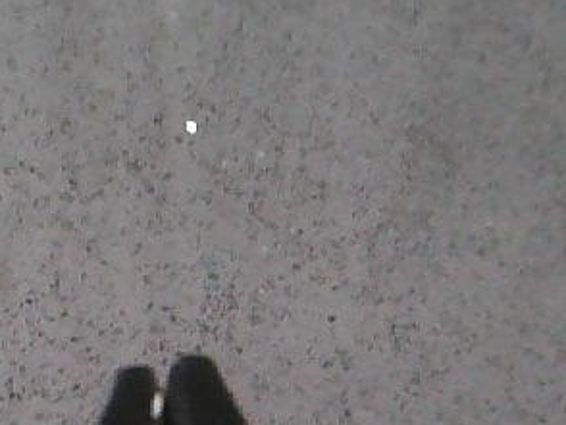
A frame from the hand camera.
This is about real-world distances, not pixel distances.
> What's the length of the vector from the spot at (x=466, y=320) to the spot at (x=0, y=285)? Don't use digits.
seventeen centimetres
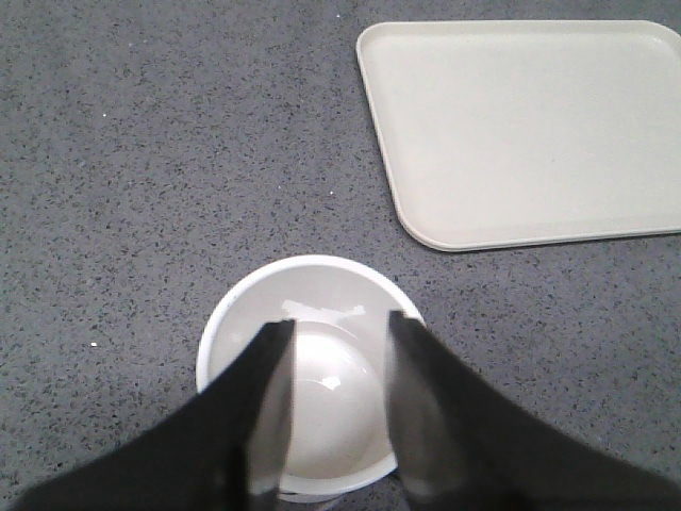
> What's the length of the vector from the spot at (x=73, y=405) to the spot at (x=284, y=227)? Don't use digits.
fifteen centimetres
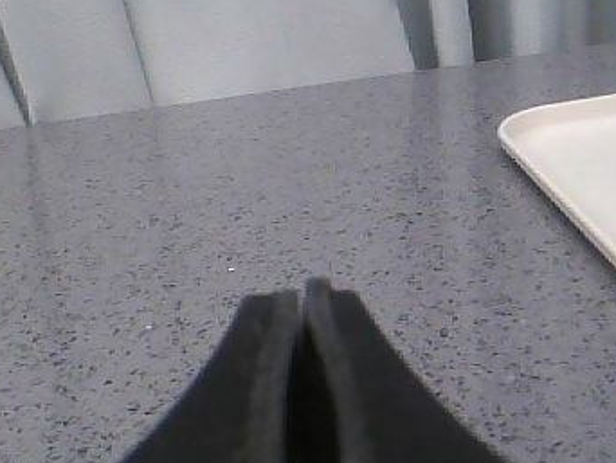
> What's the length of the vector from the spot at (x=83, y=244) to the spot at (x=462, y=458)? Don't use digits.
thirty-six centimetres
